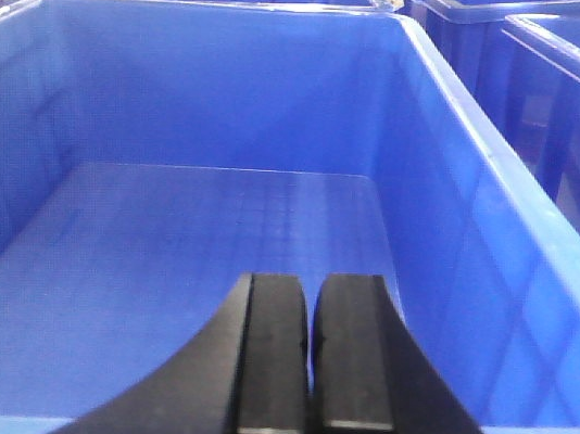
How far off is point [347, 291] from whoever took this picture? Point [347, 291] appears at a camera distance of 11.3 centimetres.
how far away is point [389, 256] from the camera in this shot The camera is separated from point [389, 256] by 42.0 centimetres.
Which sits further from the lens, point [7, 212] or point [550, 220]? From the camera's viewpoint, the farther of point [550, 220] and point [7, 212] is point [7, 212].
Compute the depth of point [187, 429] in camera coordinates. The photo places point [187, 429] at a depth of 6.7 centimetres.
